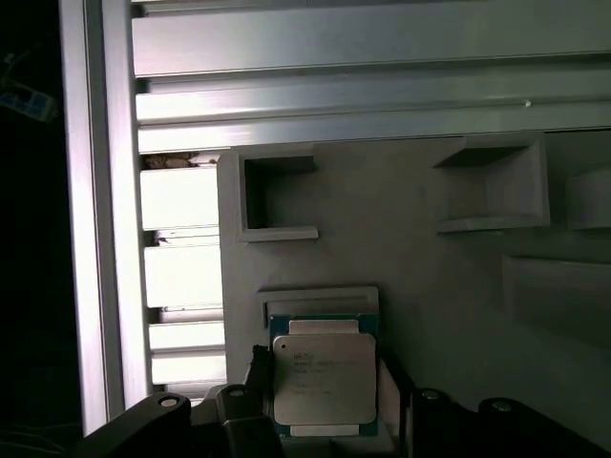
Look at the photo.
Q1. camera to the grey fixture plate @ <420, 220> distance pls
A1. around 187 mm

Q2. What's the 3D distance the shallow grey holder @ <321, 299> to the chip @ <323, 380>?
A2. around 38 mm

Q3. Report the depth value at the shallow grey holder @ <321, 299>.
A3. around 177 mm

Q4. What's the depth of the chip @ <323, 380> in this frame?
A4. around 153 mm

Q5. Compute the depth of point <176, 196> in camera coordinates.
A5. around 194 mm

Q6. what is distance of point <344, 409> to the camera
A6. around 154 mm

